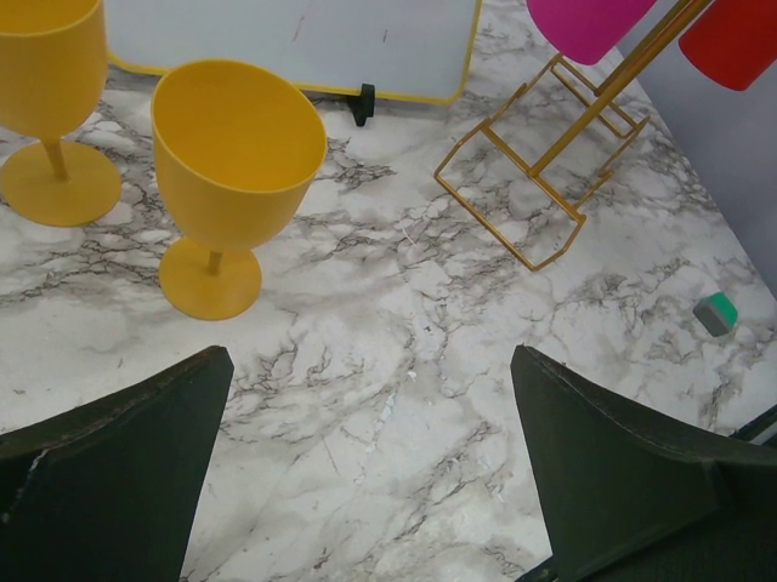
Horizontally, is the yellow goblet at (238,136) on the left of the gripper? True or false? true
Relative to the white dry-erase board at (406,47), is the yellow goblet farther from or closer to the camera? closer
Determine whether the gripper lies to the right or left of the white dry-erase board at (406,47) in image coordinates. left
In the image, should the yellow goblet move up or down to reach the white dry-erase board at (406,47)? up
